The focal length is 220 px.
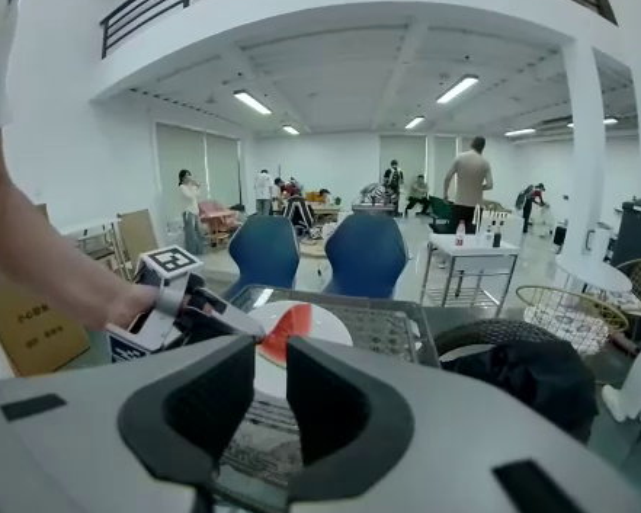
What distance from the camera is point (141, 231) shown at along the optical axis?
2789 millimetres

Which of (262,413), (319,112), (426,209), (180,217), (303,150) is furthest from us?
(426,209)

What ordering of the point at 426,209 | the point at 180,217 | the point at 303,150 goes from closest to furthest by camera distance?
the point at 180,217 < the point at 303,150 < the point at 426,209

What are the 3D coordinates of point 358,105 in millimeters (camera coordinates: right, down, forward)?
(975, -3359, 4355)

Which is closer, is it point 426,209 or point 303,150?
point 303,150

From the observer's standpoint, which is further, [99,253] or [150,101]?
[150,101]

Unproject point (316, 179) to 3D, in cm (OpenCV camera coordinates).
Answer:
(-7.9, -207.2, 572.8)

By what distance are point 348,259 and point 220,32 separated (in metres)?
2.15

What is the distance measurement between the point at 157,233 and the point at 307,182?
13.000ft

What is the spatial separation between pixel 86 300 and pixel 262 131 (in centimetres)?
632.4

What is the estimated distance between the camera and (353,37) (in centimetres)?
181.1

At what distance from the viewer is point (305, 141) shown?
5.38m

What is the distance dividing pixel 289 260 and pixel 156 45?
8.451ft

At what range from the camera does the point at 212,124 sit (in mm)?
4236

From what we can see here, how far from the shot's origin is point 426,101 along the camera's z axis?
12.718ft

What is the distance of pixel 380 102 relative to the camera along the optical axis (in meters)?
4.03

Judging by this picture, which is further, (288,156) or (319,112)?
(288,156)

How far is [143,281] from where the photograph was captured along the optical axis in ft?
0.81

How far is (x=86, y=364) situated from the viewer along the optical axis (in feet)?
2.96

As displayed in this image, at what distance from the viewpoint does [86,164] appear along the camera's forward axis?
5.678ft

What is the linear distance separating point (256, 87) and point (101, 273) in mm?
4162

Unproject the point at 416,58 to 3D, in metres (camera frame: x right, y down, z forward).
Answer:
(1.435, -2.584, 2.268)

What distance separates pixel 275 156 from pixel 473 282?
5.27 m
